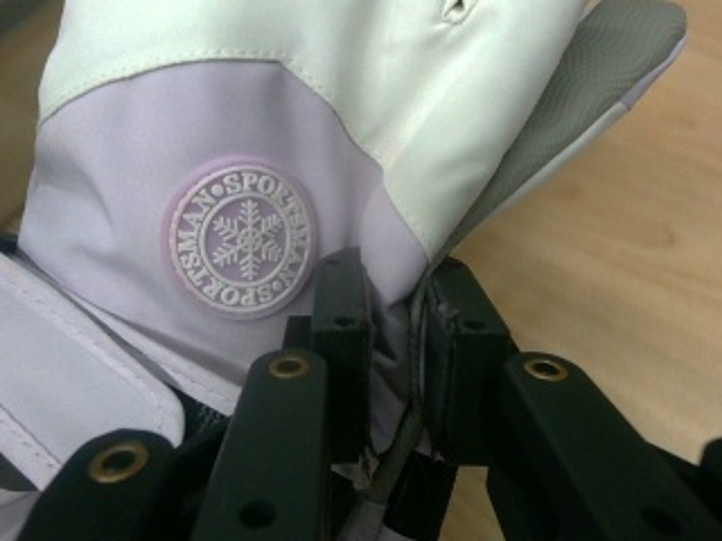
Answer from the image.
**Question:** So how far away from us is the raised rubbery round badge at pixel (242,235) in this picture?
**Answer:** 3.5 in

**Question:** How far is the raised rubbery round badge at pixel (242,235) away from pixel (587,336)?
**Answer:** 6.0 in

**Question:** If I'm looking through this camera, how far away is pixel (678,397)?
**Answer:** 6.9 in

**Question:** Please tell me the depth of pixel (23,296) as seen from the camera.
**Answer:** 3.8 in

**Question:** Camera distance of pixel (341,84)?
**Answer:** 3.5 in

